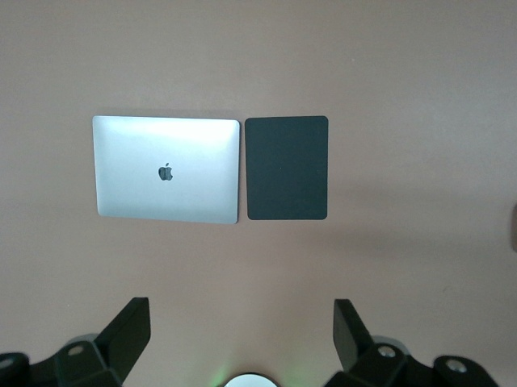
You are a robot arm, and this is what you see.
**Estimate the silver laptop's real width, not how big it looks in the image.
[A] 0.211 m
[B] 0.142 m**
[A]

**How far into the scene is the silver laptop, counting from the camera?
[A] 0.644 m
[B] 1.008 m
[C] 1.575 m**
[A]

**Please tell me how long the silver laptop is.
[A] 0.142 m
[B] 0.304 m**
[B]

